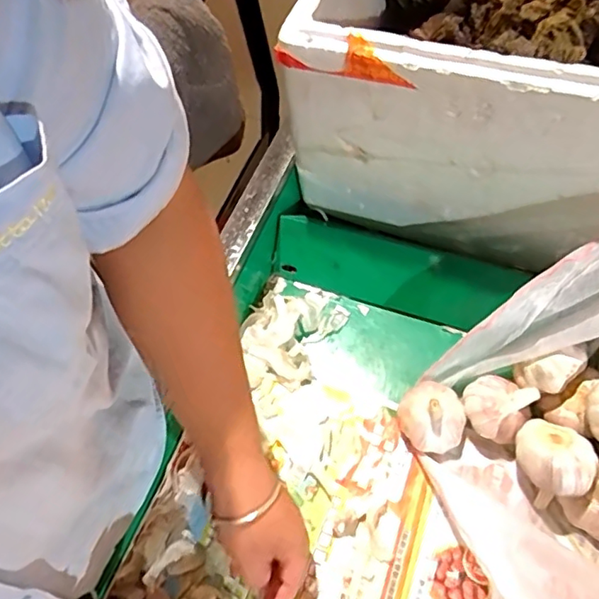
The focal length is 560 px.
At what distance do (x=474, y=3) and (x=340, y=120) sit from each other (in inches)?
9.10

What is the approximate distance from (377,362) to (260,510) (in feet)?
0.644

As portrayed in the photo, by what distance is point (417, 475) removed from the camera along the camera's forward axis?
0.490 m

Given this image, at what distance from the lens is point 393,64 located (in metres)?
0.402

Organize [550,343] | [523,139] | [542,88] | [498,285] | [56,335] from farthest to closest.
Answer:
[498,285] → [550,343] → [523,139] → [542,88] → [56,335]

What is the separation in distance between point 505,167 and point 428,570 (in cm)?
32.1

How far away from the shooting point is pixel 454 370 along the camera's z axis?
0.498 metres

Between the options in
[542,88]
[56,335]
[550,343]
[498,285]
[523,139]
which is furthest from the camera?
[498,285]

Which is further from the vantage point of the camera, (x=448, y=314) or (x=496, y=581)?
(x=448, y=314)

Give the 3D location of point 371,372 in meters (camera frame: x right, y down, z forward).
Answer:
(0.067, 0.066, 0.536)

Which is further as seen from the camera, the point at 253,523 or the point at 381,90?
the point at 381,90

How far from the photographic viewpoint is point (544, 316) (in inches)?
17.75

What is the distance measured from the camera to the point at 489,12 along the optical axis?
0.558 metres

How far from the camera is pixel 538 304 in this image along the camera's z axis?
17.61 inches

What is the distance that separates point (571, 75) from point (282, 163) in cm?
27.4

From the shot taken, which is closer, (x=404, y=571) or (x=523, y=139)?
(x=523, y=139)

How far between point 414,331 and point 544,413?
0.130 meters

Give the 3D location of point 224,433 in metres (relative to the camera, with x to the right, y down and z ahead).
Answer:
(-0.050, 0.086, 0.373)

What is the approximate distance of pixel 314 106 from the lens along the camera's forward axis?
471 millimetres

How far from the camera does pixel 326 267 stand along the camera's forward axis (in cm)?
56.8

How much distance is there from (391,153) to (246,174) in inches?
18.99

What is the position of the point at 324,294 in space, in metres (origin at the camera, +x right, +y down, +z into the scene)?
(0.026, -0.006, 0.581)

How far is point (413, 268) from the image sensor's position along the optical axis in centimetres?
53.1
